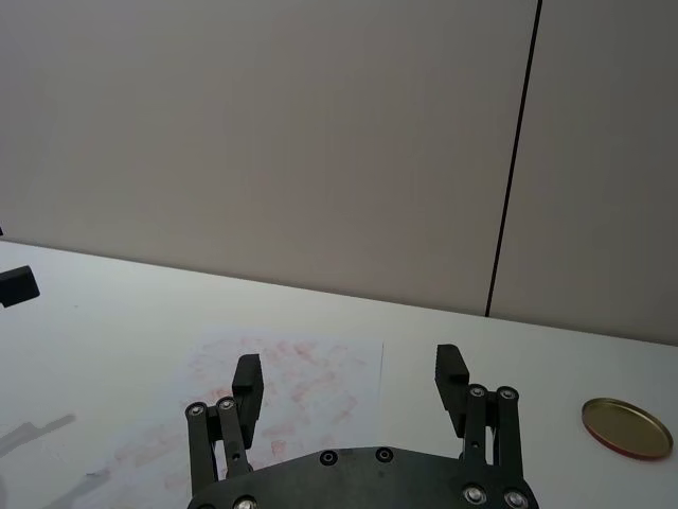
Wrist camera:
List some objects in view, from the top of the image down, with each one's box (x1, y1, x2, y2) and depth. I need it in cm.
- white paper sheet: [74, 330, 382, 509]; 39.6 cm
- gold jar lid: [582, 398, 673, 460]; 36.0 cm

